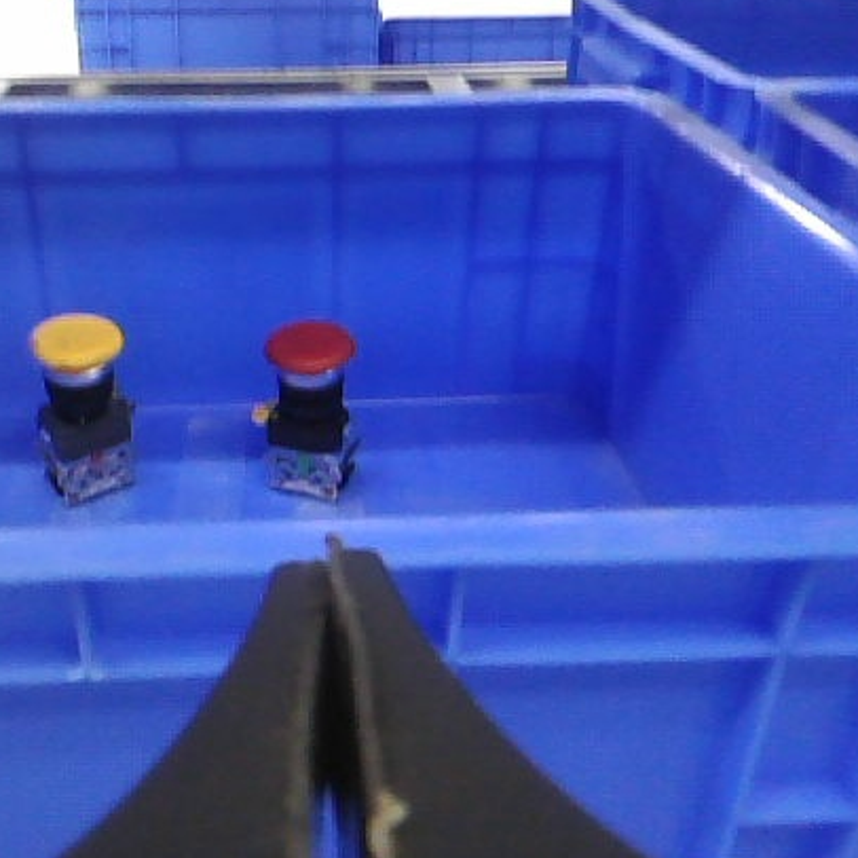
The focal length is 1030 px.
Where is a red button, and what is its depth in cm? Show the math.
Position in the image: (311, 349)
Endpoints: (265, 347), (356, 347)
Apparent size = 356 - 265 = 91 px
Actual size ~ 3.8 cm
Distance = focal length * actual size / apparent size = 1030 * 3.8 / 91 = 43.0 cm
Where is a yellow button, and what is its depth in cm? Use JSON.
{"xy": [79, 345], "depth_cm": 42.3}
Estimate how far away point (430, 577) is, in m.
0.18
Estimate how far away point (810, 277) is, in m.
0.31
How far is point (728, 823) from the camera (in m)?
0.21
